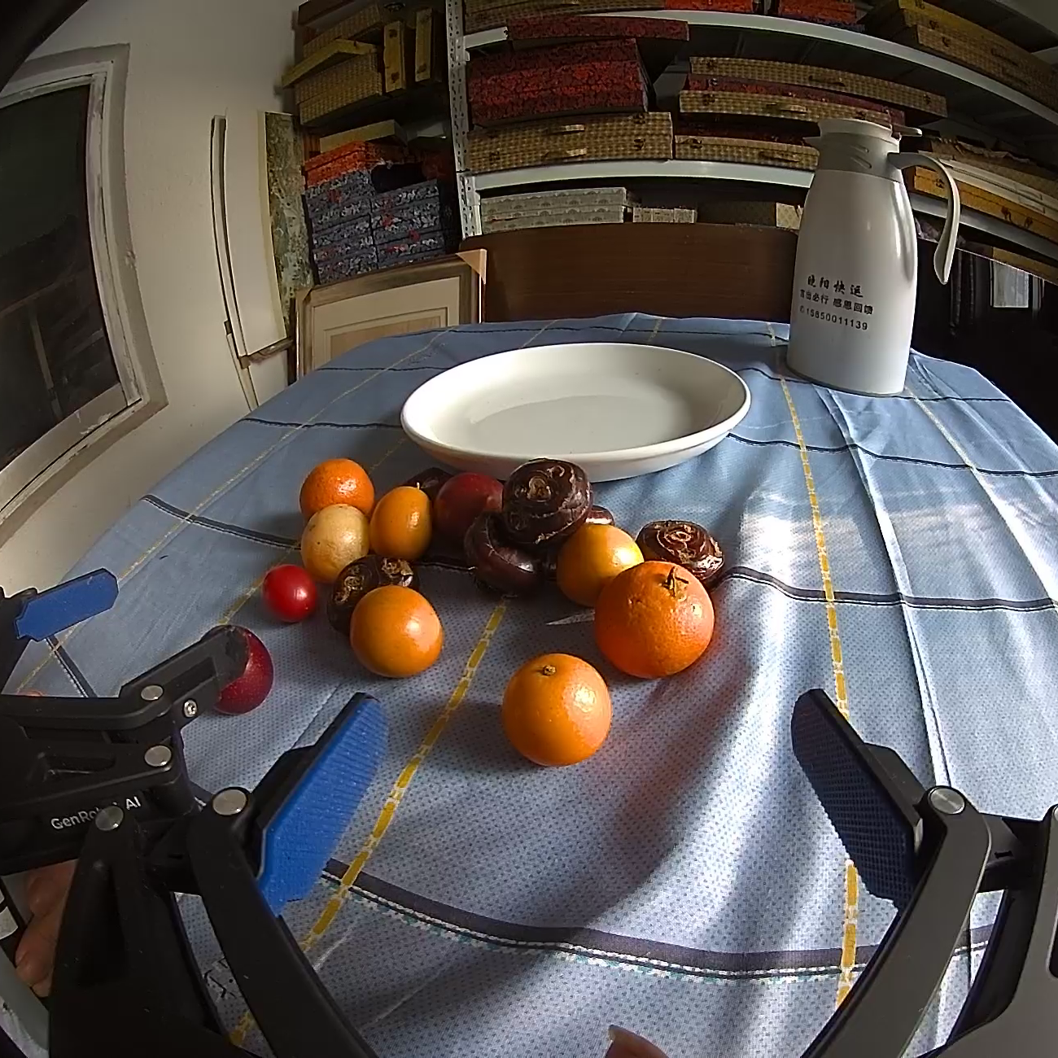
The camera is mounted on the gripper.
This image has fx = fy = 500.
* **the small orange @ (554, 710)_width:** 35 mm
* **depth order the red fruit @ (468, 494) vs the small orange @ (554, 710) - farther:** The red fruit
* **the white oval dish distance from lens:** 393 mm
